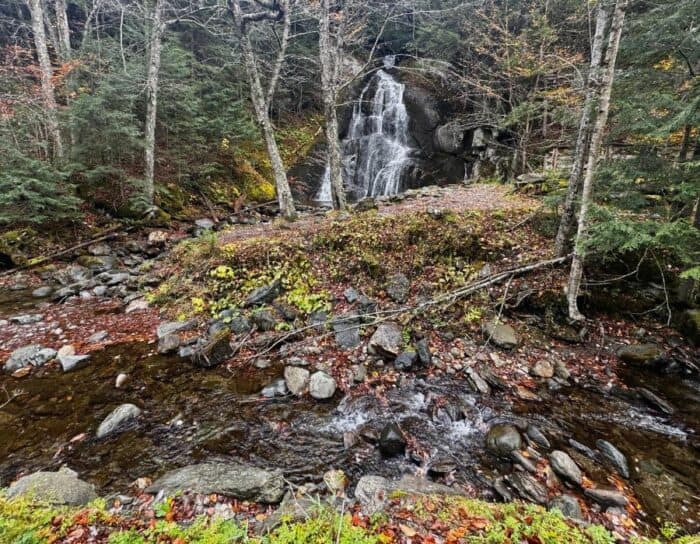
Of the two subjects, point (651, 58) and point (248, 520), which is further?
point (651, 58)

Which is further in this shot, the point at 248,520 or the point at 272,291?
the point at 272,291

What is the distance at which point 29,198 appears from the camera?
8398mm

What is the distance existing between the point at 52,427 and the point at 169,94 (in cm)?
1333

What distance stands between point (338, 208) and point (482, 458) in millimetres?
7907

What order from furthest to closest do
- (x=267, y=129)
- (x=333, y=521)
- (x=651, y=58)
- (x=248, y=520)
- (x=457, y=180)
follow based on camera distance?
(x=457, y=180) → (x=267, y=129) → (x=651, y=58) → (x=248, y=520) → (x=333, y=521)

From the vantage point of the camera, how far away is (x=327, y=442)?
3.74 m

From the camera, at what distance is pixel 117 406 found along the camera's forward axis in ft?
13.8

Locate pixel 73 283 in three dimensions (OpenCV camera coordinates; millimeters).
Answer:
(-7069, 294, 7906)

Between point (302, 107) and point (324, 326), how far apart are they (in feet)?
71.8

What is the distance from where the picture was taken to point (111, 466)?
10.8 feet

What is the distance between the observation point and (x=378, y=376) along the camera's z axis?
190 inches

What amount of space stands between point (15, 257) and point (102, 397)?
23.4 ft

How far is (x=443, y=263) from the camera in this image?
652 centimetres

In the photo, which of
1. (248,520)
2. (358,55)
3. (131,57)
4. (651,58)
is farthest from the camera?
(358,55)

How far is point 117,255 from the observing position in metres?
9.50

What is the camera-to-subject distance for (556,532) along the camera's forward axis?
2.14 metres

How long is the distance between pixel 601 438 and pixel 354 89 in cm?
2300

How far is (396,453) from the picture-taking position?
360cm

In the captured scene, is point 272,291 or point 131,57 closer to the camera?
point 272,291

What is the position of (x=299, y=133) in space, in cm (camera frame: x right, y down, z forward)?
(-329, -903, 2017)

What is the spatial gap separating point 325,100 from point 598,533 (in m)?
10.0

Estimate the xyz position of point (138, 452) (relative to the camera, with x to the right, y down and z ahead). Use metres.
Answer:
(-2.39, 2.04, 3.50)
